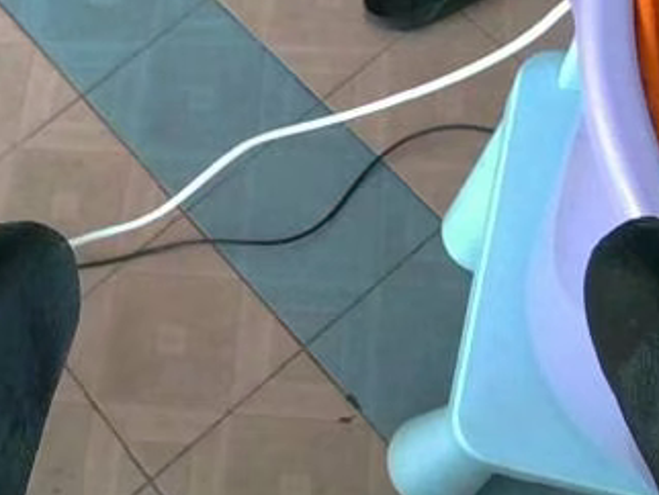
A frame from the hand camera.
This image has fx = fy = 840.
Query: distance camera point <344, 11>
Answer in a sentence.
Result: From where the picture was taken, point <344, 11> is about 93.4 centimeters away.
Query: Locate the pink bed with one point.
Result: I can't see the pink bed here.
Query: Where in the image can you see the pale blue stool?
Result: <526, 346>
